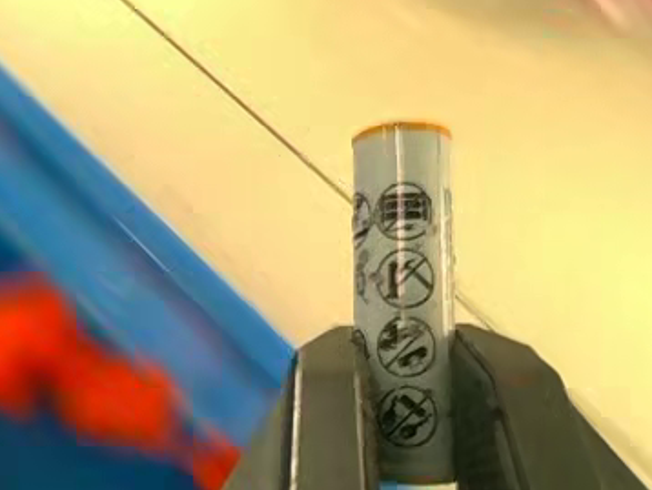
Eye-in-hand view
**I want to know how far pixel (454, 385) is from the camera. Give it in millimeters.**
Measured from the camera, pixel (454, 385) is 90 millimeters away.

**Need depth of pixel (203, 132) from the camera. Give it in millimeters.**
Pixel (203, 132) sits 286 millimeters from the camera.

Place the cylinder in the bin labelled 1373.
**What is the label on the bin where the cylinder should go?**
1373

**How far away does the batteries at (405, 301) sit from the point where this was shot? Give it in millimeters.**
Relative to the camera, the batteries at (405, 301) sits at a depth of 94 millimeters.

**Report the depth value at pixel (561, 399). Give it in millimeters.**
Looking through the camera, pixel (561, 399) is about 74 millimeters away.

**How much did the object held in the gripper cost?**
The photo can't show what it cost.

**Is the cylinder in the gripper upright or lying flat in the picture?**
Upright

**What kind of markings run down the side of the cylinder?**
Black circular symbols

